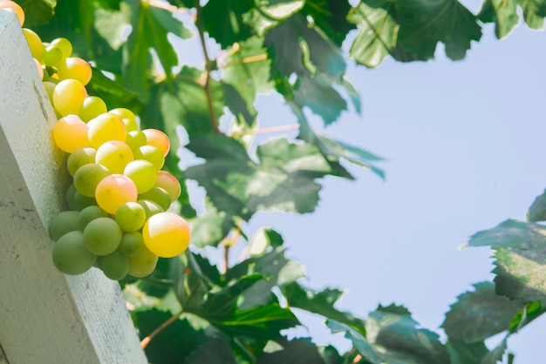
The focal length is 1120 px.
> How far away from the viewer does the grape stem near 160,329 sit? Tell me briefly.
It's 717 millimeters away.
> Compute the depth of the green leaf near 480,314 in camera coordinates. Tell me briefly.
Its depth is about 722 millimeters.
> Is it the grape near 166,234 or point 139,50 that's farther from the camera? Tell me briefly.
Point 139,50 is farther.
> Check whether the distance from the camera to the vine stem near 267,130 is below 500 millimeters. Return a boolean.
false
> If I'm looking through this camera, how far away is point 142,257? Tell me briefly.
Close to 473 millimeters.
